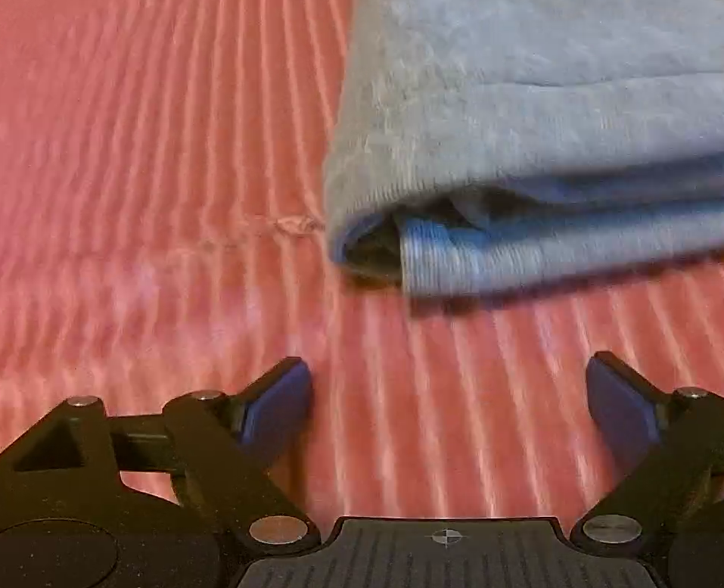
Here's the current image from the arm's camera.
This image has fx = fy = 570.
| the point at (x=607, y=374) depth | 115 millimeters |
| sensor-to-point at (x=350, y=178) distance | 144 millimeters |
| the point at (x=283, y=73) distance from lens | 235 millimeters |
